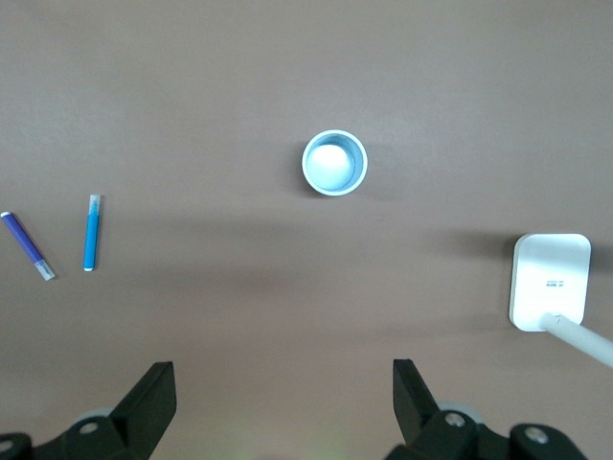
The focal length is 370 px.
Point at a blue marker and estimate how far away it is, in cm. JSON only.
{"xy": [92, 232], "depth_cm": 62.0}
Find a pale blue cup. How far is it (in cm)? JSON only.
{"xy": [336, 163], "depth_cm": 58.9}
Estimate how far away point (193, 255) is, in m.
0.632
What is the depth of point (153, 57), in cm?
58.4
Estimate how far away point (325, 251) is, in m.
0.628
